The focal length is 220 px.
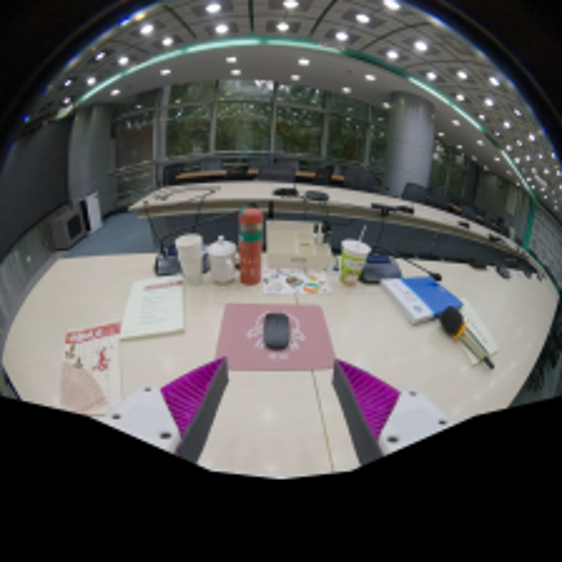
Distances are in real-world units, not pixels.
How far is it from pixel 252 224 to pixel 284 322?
26.6cm

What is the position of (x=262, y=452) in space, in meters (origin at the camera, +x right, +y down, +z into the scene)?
(-0.031, 0.281, 0.273)

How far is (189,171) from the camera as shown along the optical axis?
11.937 feet

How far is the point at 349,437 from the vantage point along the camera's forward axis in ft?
0.971

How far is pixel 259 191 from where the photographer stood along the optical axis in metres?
1.837

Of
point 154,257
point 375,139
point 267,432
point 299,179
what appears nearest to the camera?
point 267,432

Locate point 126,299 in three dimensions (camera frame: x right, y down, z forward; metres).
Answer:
(-0.476, 0.060, 0.551)

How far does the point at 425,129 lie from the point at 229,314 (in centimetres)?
461.0

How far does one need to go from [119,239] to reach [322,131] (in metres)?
4.801

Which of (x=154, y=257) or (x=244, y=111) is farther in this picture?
(x=244, y=111)

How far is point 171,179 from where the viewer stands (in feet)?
11.598

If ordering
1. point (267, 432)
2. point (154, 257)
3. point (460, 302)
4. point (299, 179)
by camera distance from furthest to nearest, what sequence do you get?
point (299, 179), point (154, 257), point (460, 302), point (267, 432)

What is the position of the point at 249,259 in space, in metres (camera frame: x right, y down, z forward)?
(-0.090, -0.059, 0.616)

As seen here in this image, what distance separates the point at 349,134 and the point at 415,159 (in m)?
2.048

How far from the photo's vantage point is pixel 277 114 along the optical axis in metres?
3.911

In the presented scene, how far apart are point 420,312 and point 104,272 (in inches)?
44.81

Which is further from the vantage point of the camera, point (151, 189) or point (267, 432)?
point (151, 189)

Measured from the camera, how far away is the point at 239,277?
2.286 ft

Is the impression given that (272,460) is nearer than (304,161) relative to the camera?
Yes

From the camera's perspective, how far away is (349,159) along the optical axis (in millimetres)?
4734

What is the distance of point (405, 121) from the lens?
109.45 inches

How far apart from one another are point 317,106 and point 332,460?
5719 millimetres

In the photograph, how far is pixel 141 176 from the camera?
3.831 metres
